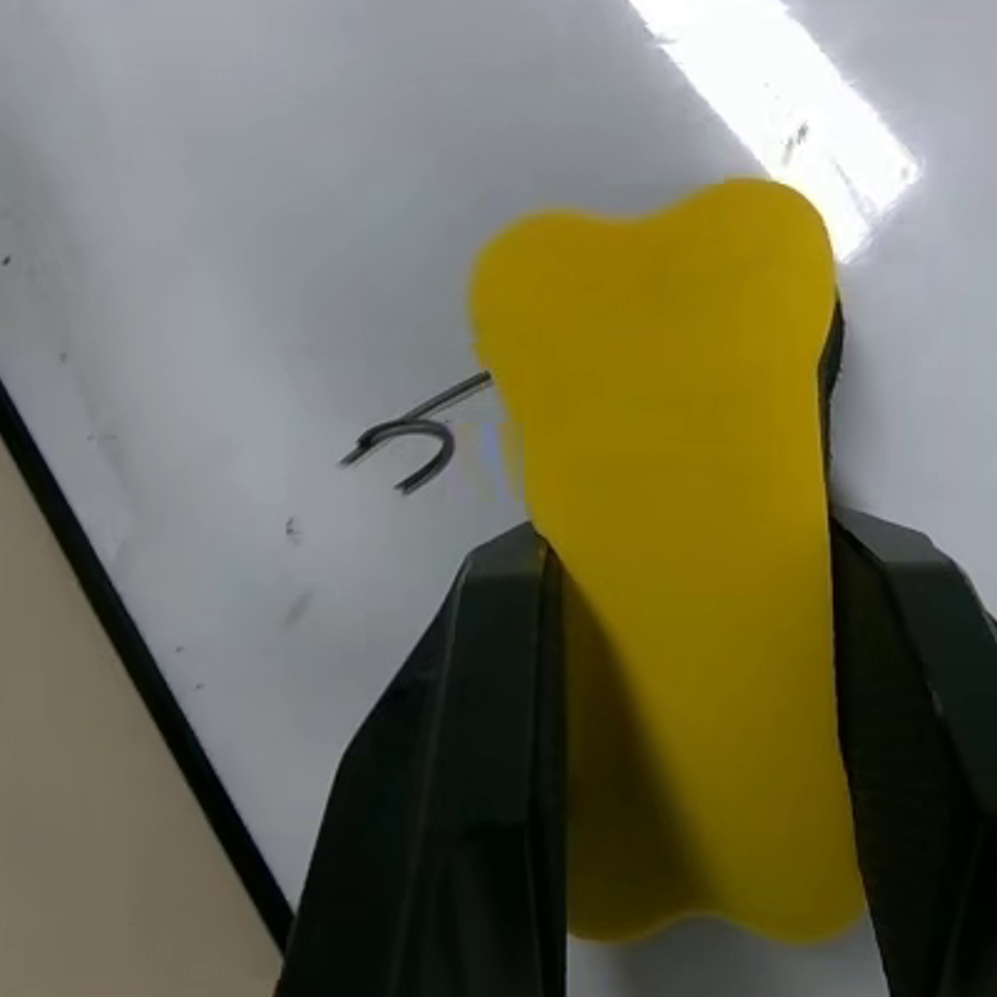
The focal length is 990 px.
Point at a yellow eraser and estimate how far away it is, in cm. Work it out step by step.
Pixel: (667, 535)
Edge pixels: (642, 217), (734, 922)
Apparent size = sqrt((734 - 642)^2 + (922 - 217)^2) = 711 px
Real size ≈ 6.5 cm
Distance = focal length * real size / apparent size = 990 * 6.5 / 711 = 9.1 cm
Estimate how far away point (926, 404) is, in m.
0.109
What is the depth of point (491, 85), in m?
0.126
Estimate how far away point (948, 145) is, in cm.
11.1
